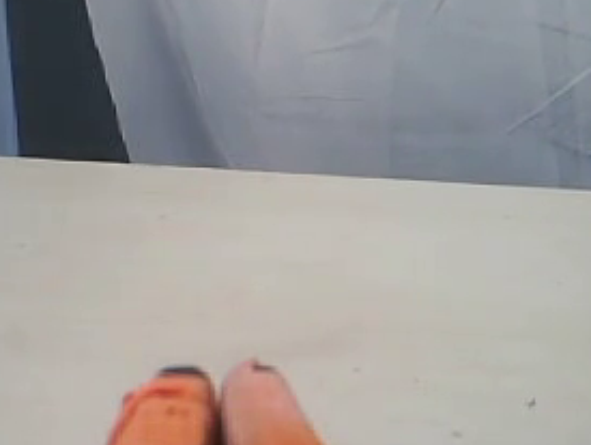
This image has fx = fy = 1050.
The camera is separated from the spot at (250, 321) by 57.4 cm.
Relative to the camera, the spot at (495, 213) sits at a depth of 70.5 cm.
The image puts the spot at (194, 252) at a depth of 64.3 cm.
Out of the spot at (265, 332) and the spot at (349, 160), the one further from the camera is the spot at (349, 160).
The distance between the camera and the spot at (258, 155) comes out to 92.0 cm.
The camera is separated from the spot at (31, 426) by 48.2 cm.
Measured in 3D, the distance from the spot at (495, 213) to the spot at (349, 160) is 22.3 cm.
